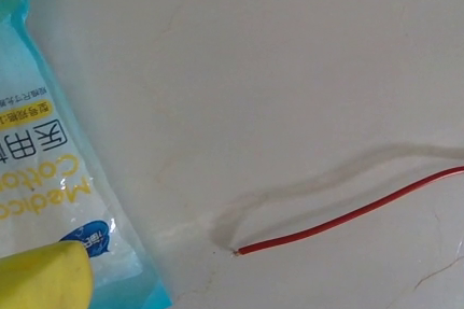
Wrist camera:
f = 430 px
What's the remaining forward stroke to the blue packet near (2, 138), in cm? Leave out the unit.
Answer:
6.3
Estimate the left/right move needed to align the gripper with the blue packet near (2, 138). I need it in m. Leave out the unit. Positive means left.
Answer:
0.100
